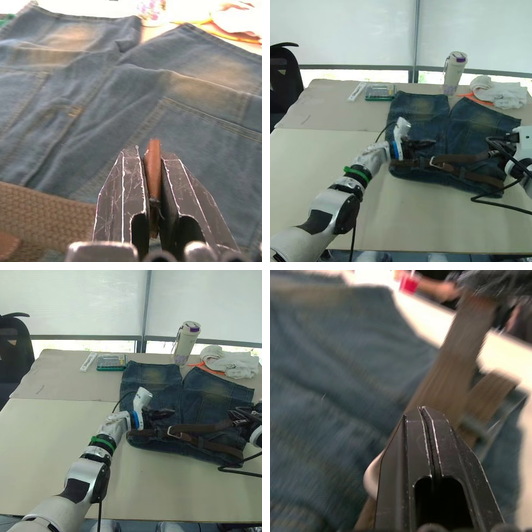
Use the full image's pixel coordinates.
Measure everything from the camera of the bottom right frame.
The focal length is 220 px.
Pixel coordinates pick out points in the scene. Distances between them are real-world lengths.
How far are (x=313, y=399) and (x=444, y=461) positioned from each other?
0.115 metres

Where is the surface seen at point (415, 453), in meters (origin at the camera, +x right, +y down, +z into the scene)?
(0.004, 0.015, 0.063)

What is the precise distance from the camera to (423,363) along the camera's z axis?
25.9 centimetres

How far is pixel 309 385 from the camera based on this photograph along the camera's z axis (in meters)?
0.158

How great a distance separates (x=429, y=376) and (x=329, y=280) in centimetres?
35.6

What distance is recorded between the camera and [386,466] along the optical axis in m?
0.063

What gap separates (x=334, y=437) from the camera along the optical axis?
0.424ft

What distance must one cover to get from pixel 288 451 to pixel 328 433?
0.024 meters

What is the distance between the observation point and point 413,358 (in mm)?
266

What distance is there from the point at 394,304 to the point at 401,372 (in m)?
0.180

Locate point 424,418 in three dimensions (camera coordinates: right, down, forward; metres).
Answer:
(0.008, 0.006, 0.078)

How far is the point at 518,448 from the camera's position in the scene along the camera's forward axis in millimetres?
181

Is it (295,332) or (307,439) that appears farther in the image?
(295,332)

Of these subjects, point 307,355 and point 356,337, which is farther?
point 356,337

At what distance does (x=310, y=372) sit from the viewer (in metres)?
0.170

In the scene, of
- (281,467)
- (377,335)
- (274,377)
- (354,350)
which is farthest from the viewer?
(377,335)

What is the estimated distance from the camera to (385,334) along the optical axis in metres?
0.291

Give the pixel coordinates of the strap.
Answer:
(459,368)
